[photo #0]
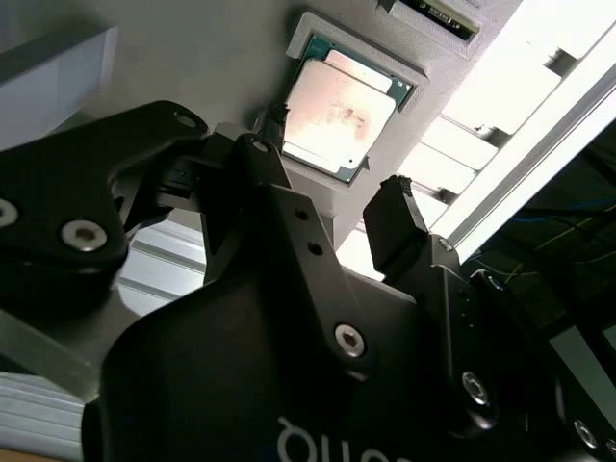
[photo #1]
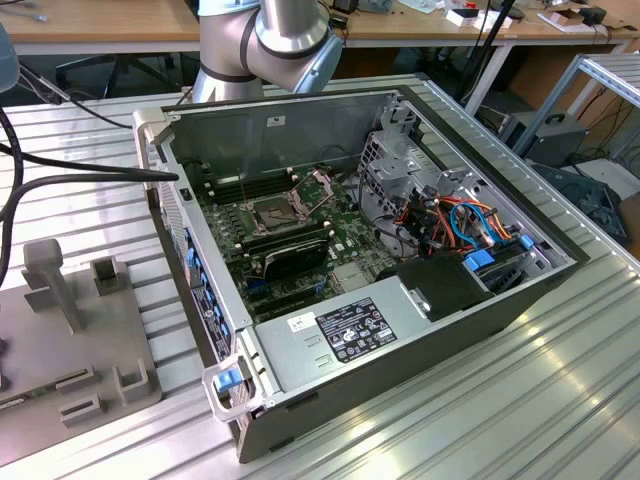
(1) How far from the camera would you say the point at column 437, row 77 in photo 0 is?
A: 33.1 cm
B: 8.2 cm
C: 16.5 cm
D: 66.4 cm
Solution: C
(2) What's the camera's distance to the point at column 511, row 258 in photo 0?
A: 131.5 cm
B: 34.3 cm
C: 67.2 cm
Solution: A
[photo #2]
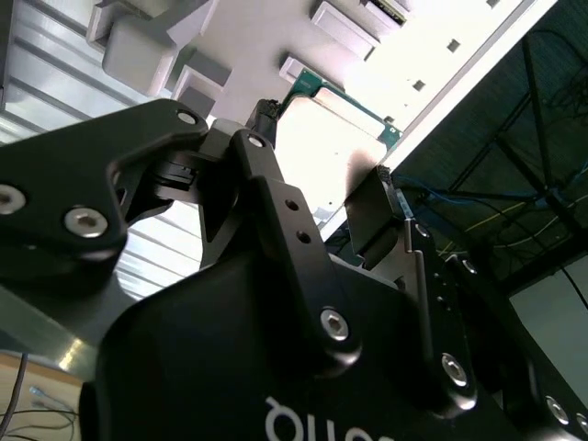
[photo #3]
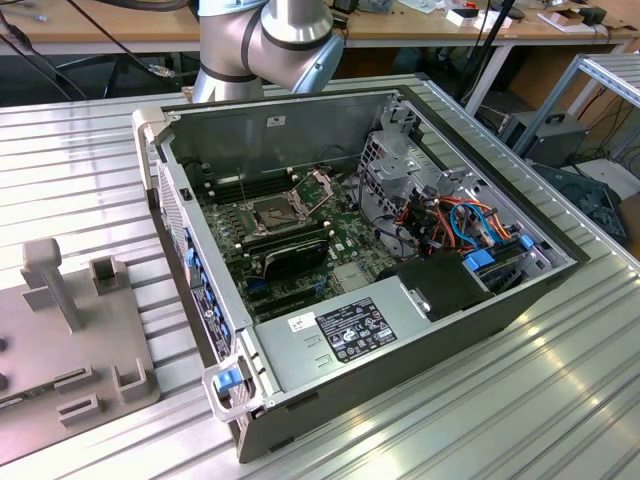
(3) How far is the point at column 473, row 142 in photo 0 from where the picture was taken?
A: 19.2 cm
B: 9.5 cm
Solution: A
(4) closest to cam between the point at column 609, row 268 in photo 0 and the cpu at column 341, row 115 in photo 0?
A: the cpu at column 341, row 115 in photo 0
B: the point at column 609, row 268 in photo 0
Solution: A
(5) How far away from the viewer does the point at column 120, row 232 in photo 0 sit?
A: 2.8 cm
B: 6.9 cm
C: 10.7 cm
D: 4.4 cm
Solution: B
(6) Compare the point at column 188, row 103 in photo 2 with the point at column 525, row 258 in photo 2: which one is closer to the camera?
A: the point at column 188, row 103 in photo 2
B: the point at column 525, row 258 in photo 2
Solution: A
